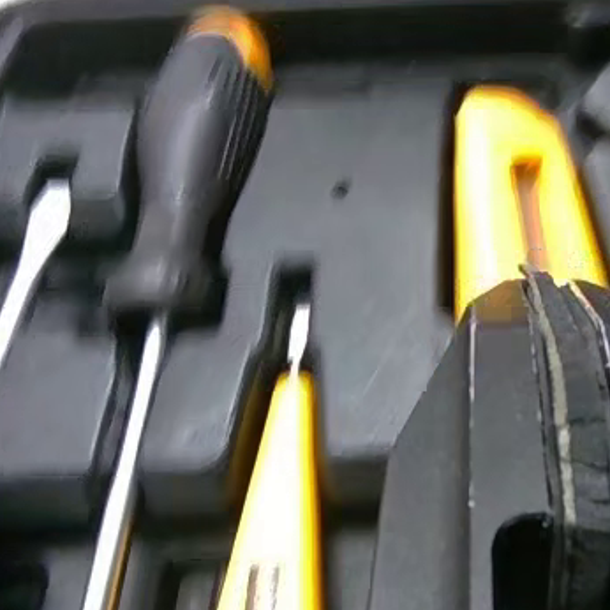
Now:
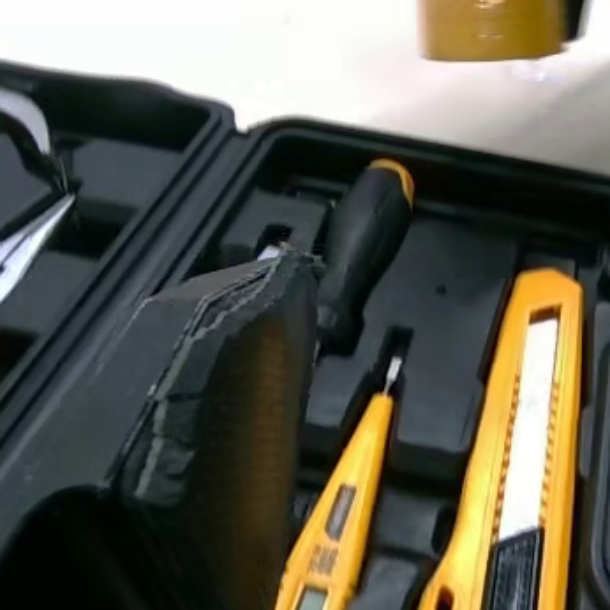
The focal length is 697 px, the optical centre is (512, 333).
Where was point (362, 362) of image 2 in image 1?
[240, 335]
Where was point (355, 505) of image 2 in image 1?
[285, 591]
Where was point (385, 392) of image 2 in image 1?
[293, 371]
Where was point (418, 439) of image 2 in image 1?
[369, 438]
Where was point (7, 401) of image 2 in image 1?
out of view
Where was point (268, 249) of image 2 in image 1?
[49, 198]
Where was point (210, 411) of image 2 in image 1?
on the gripper
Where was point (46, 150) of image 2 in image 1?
out of view
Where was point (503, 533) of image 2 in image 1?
hidden
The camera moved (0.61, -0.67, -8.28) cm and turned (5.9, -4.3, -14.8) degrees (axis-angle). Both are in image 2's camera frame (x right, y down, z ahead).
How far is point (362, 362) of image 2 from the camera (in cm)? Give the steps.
Same point in image 1: (240, 335)
Lens distortion: small
Corrected for the turn = (240, 335) rotated by (-5.9, 4.3, 14.8) degrees = (297, 344)
Parallax in x = 297 - 362 = -65 px
Pixels from centre = 297 - 512 = -215 px
Depth = (focal length × move right - pixels from centre × move ahead) / parallax = (697 × 0.61 - (-215) × (-8.28)) / (-65) = (425.17 - 1780.2) / (-65) = -1355.03 / (-65) = 20.8 cm
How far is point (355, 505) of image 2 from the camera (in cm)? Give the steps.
Same point in image 1: (285, 591)
Lens distortion: small
Corrected for the turn = (285, 591) rotated by (-5.9, 4.3, 14.8) degrees = (265, 605)
Parallax in y = 605 - 505 = 100 px
Pixels from centre = 605 - 333 = 272 px
Depth = (focal length × move down - pixels from centre × move ahead) / parallax = (697 × (-0.67) - 272 × (-8.28)) / 100 = (-466.99 - (-2252.16)) / 100 = 1785.17 / 100 = 17.9 cm
